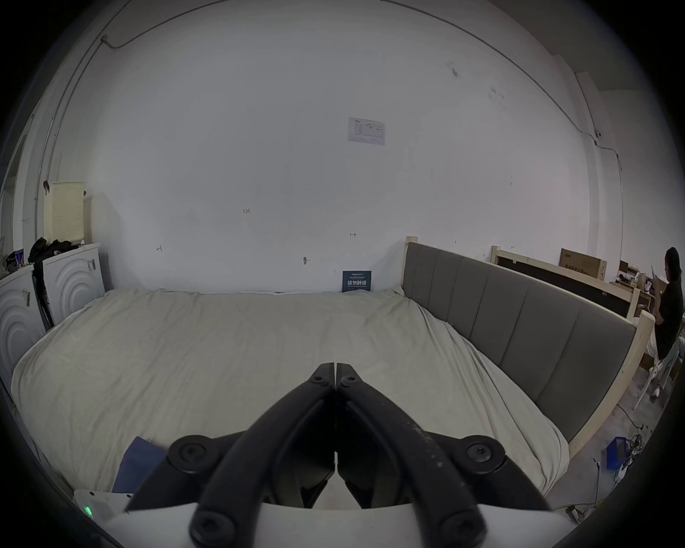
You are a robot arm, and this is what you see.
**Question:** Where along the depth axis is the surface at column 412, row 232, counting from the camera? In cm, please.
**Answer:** Roughly 124.5 cm.

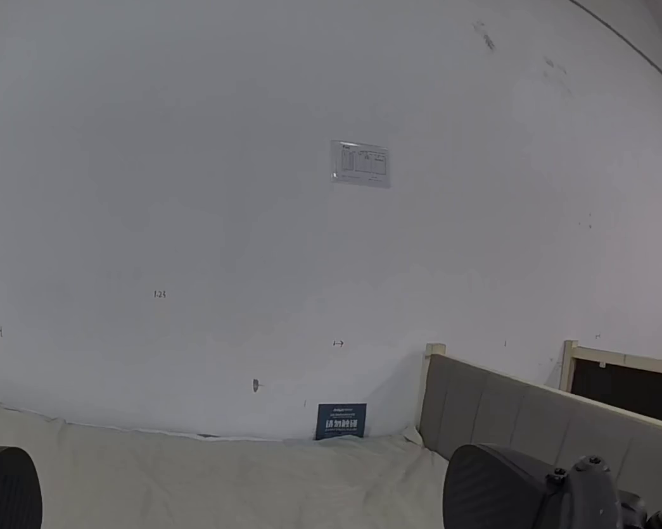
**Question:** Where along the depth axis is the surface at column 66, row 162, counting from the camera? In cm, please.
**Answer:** Roughly 101.1 cm.

